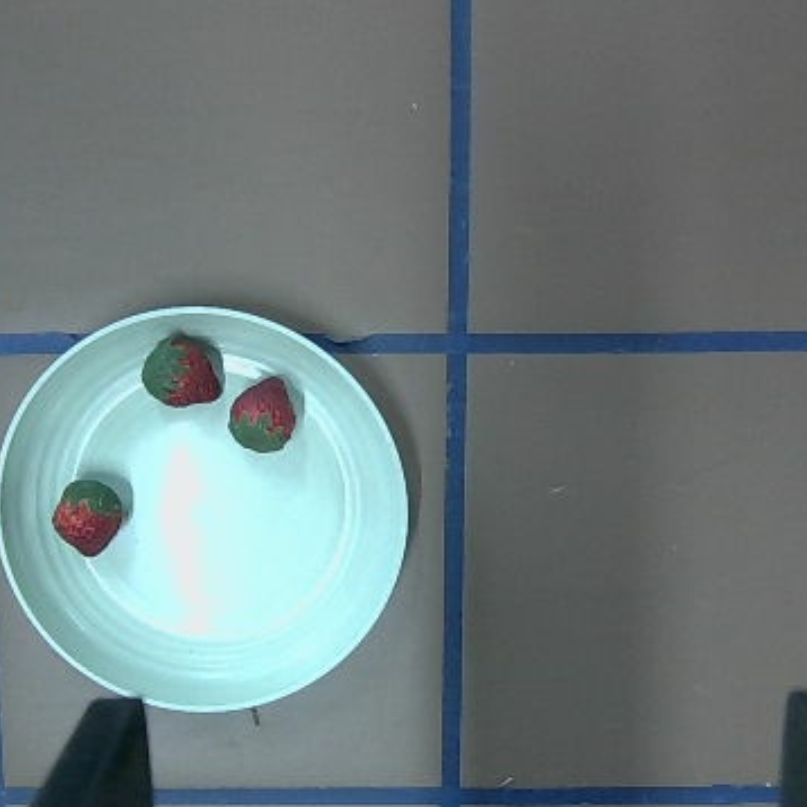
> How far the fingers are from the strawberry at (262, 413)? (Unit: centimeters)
34.5 cm
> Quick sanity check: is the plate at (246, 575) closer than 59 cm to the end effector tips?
Yes
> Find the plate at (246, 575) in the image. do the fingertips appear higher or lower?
Lower
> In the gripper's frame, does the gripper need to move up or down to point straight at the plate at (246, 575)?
Down
